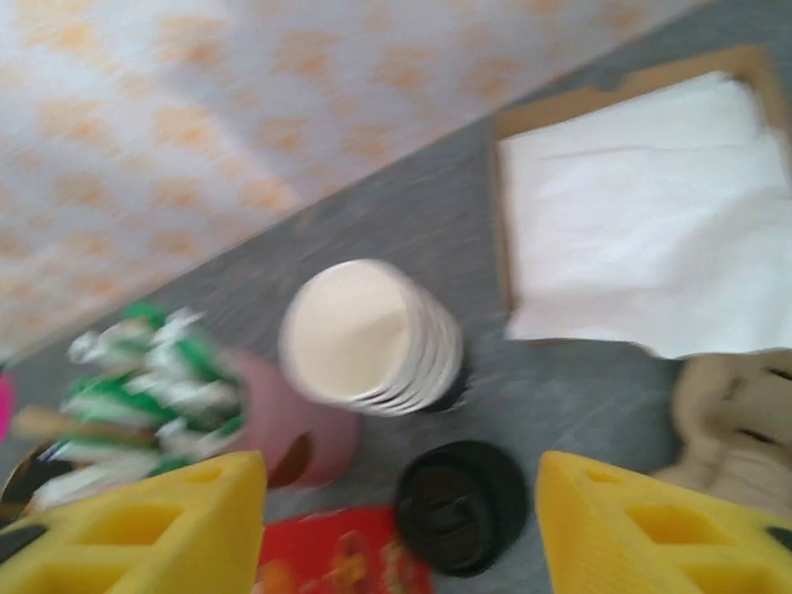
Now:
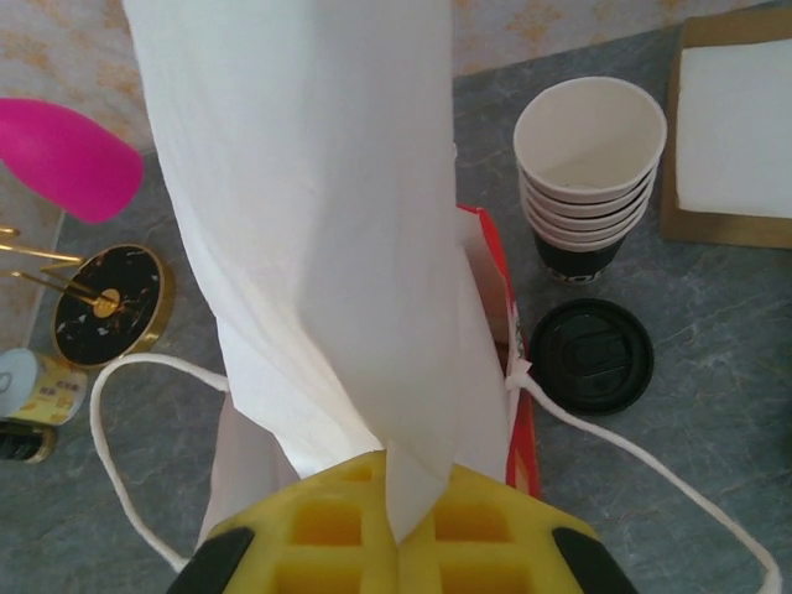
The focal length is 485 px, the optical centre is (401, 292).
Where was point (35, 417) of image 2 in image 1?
out of view
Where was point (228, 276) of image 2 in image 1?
out of view
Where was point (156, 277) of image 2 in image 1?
hidden
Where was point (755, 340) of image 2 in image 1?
[628, 442]
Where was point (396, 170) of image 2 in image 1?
out of view
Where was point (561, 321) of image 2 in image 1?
[414, 480]
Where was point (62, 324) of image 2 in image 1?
out of view
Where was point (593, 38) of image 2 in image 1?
[430, 137]
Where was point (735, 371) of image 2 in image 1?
hidden
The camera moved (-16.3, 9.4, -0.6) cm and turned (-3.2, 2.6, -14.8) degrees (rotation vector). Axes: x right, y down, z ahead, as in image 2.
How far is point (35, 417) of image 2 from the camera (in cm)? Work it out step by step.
Same point in image 1: out of view, so can't triangulate
Estimated depth ≈ 51.2 cm
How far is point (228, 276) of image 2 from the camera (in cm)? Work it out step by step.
Same point in image 1: out of view, so can't triangulate
Estimated depth ≈ 9.3 cm
